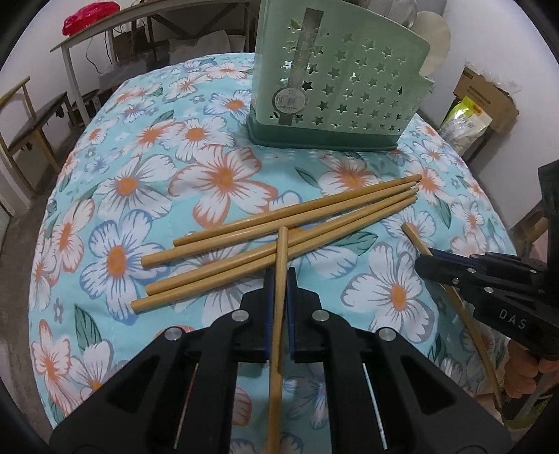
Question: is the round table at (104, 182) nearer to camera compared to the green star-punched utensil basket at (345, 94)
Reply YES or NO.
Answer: YES

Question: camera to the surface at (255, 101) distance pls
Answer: around 16.6 cm

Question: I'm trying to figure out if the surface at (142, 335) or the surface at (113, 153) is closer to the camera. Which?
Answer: the surface at (142, 335)

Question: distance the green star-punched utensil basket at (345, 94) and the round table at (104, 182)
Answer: around 20.8 cm

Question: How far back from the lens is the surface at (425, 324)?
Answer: around 11.1 cm

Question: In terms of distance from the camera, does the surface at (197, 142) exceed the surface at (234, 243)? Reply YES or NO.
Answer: YES

